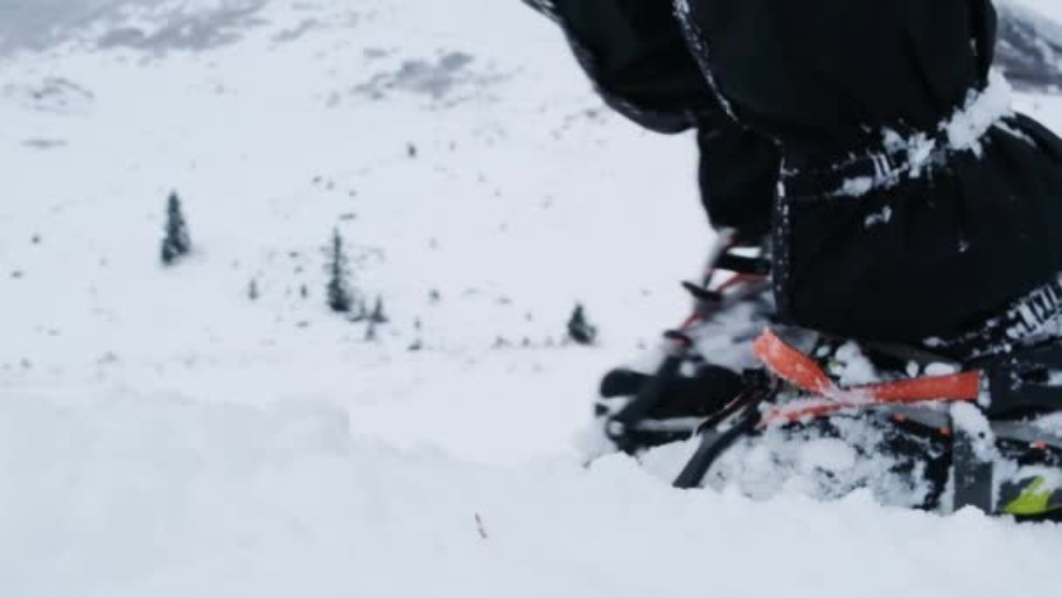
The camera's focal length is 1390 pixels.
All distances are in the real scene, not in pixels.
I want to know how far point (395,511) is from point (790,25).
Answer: 0.404 m
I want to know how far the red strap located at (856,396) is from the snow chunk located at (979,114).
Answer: 0.212 m
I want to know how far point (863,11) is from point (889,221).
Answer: 0.150 m
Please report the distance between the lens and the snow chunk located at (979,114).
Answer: 0.944 m
